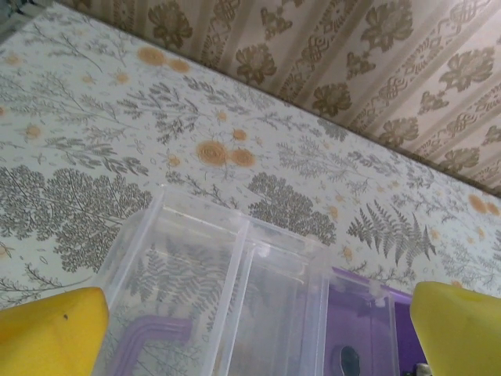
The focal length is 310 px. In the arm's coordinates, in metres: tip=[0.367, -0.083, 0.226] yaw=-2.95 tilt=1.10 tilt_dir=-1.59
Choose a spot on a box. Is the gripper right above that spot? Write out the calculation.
Box: pixel (232, 301)
Going straight down, the gripper lands at: (162, 362)
Gap right in the picture ≈ 0.022 m
Gap up in the picture ≈ 0.024 m
Picture right, in the arm's axes = (cos(yaw), sin(yaw)) = (cos(-2.95), sin(-2.95)) = (-0.982, -0.190)
Picture up, in the arm's axes = (-sin(yaw), cos(yaw)) = (0.190, -0.982)
Move = gap right × picture right + gap up × picture up = 0.022 × (-0.982, -0.190) + 0.024 × (0.190, -0.982) = (-0.017, -0.028) m
New position = tip + move = (0.367, -0.083) + (-0.017, -0.028) = (0.350, -0.111) m
Distance to move = √((-0.017)² + (-0.028)²) = 0.033 m
Lined up (within 0.02 m)? 0.033 ≥ 0.02, so no
